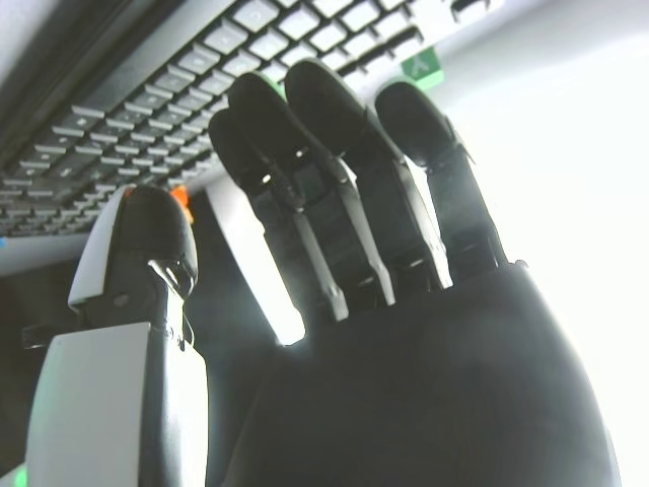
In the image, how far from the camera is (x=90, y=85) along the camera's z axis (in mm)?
164

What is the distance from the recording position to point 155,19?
0.14m

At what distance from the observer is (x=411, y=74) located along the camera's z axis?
33.2 cm
